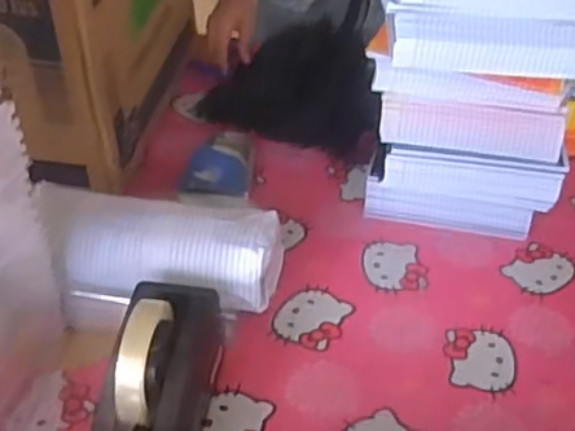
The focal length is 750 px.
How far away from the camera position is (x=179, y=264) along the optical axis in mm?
742

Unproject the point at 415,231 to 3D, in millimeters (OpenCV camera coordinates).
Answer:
(157, 19, 909)

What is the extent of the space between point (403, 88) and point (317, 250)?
215mm

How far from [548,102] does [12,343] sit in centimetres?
57.0

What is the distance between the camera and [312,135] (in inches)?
40.80

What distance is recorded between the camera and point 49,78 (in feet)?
2.77

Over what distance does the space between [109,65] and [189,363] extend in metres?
0.39

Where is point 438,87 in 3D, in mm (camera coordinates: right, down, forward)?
(162, -138, 794)

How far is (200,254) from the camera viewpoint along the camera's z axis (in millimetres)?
741

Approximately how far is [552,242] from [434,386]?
280mm

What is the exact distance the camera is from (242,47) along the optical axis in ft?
3.79

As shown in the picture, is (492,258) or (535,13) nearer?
(535,13)

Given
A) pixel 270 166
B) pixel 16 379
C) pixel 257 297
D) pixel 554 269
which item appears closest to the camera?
pixel 16 379

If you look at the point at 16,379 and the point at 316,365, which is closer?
the point at 16,379

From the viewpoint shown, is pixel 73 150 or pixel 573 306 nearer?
pixel 573 306

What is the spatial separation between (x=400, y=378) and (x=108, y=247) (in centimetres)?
31.6

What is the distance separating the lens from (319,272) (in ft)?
2.81

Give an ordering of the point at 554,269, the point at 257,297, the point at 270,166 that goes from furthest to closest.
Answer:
the point at 270,166
the point at 554,269
the point at 257,297

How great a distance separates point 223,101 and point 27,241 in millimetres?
503

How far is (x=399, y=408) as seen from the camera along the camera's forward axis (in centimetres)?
70.5

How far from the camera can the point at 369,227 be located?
916mm

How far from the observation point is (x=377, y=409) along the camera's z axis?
27.76 inches

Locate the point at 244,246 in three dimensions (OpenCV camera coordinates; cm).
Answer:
(-4.2, 3.0, 73.9)
